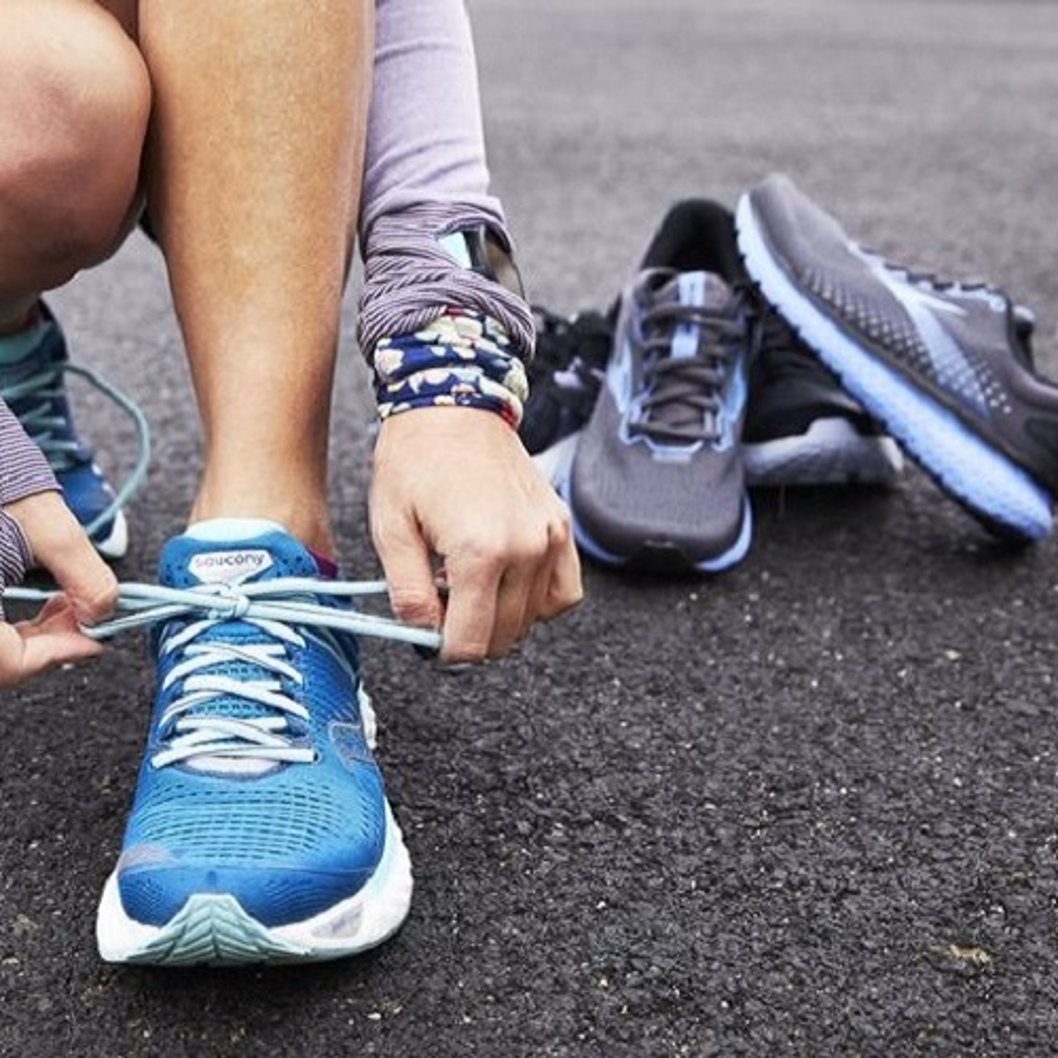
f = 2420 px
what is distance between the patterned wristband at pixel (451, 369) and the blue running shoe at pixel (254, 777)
16.9 cm
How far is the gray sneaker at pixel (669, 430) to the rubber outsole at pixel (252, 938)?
49.8 cm
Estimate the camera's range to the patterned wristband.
90.9 cm
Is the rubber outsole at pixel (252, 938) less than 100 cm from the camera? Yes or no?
yes
